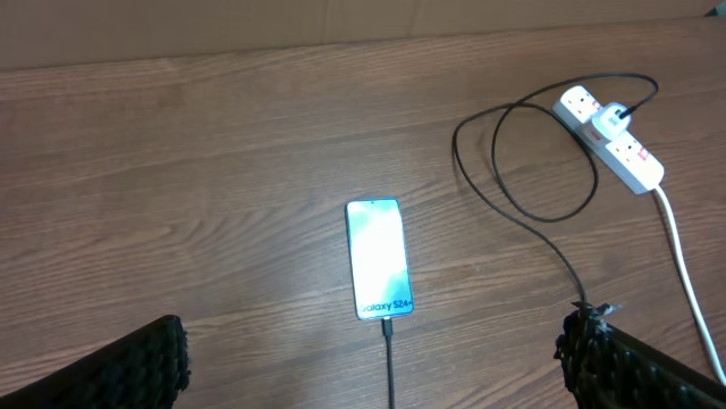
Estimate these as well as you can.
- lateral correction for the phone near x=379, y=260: right
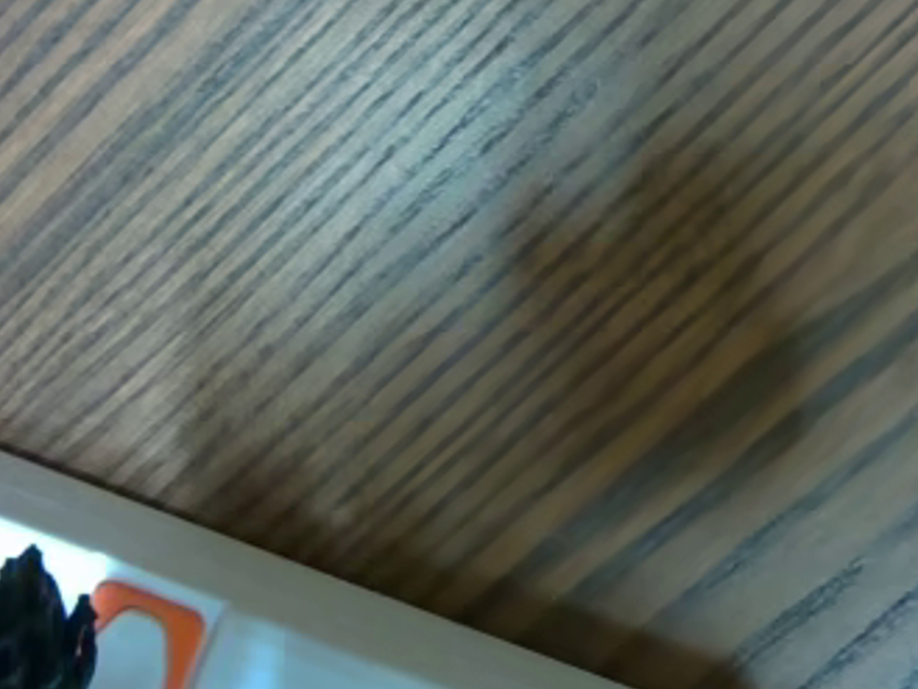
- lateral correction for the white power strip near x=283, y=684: left
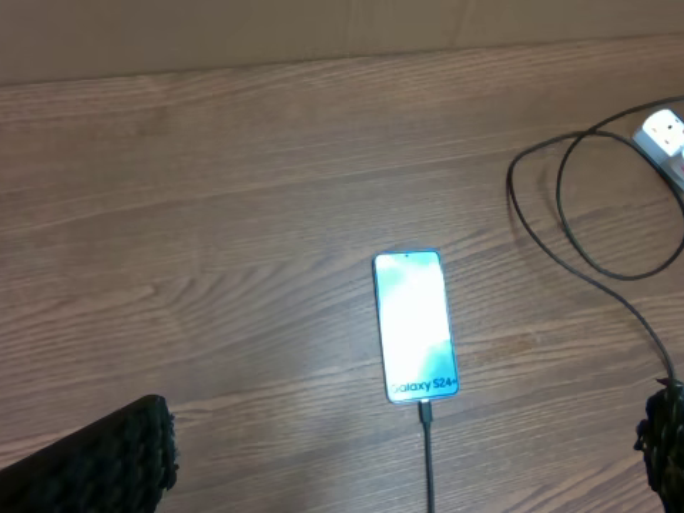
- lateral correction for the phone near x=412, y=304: right
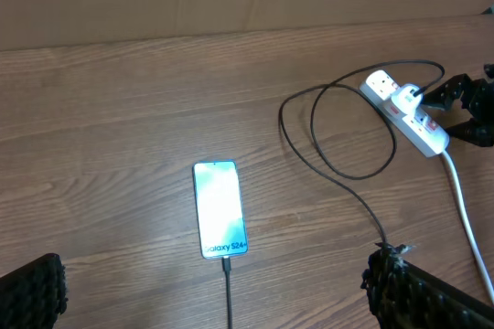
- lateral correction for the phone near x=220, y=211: right
